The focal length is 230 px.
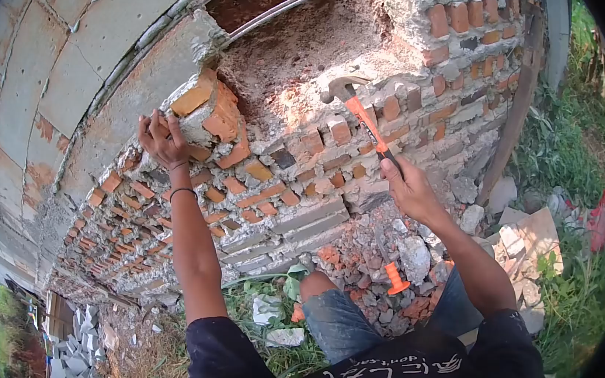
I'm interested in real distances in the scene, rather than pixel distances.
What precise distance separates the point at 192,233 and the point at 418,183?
367 mm

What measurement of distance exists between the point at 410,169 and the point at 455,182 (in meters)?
0.557

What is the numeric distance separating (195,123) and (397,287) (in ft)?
2.327

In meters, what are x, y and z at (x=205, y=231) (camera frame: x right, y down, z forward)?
(-0.167, 0.074, 0.362)

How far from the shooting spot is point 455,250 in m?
0.288

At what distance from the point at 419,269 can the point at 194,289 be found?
623mm

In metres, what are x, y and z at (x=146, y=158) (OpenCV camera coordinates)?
(-0.361, -0.071, 0.432)

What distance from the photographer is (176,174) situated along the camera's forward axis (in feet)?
1.367

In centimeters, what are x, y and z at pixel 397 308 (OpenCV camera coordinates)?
(34.9, 43.1, 68.5)

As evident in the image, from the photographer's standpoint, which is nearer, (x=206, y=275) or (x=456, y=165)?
(x=206, y=275)

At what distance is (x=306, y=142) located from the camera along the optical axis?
528 mm

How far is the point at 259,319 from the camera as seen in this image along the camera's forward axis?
2.865 feet

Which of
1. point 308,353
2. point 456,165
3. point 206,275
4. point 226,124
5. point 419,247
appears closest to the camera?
point 206,275

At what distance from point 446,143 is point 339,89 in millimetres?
517

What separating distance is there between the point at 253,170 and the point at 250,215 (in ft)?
0.640

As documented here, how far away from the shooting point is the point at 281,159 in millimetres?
558

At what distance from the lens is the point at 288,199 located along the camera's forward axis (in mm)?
679

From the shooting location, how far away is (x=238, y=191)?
1.983ft

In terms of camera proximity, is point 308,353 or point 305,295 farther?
point 308,353

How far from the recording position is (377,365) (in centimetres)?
24.4

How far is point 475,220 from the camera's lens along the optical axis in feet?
1.945

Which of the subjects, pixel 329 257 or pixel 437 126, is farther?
pixel 329 257

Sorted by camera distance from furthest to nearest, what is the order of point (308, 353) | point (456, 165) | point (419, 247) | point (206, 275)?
point (308, 353)
point (456, 165)
point (419, 247)
point (206, 275)
